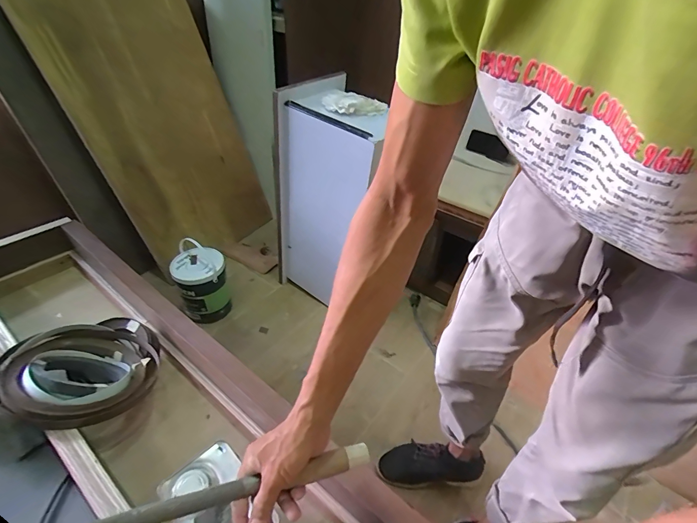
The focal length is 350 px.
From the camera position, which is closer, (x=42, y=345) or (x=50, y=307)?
(x=42, y=345)

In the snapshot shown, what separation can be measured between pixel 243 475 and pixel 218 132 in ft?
4.29

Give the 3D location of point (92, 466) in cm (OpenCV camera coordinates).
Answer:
(-41.8, 33.5, 56.6)

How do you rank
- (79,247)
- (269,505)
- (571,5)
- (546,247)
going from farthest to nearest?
(79,247) > (546,247) > (269,505) > (571,5)

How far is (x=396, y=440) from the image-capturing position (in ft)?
3.25

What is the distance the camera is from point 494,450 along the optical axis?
1.01 meters

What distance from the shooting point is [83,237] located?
1095 mm

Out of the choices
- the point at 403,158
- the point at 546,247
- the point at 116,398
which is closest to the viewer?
the point at 403,158

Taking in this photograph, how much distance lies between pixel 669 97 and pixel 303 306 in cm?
124.5

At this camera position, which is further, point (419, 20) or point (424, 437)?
point (424, 437)

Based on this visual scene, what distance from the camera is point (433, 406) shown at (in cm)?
108.3

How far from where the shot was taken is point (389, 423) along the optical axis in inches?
40.38

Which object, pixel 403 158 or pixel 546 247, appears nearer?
pixel 403 158

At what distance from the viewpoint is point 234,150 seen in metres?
1.49

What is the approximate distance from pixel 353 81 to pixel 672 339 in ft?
4.00

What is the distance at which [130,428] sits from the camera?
76.9cm

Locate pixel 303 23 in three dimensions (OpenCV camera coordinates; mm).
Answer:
(-162, -844, 1264)

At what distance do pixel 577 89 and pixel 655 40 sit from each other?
0.175 feet

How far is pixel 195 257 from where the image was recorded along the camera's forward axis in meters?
1.17

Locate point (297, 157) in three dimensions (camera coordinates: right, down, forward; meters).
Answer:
(-0.161, -0.328, 1.113)

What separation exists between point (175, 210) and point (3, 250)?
47.4 centimetres

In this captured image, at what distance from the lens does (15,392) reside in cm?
61.1

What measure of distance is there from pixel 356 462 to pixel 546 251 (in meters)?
0.35
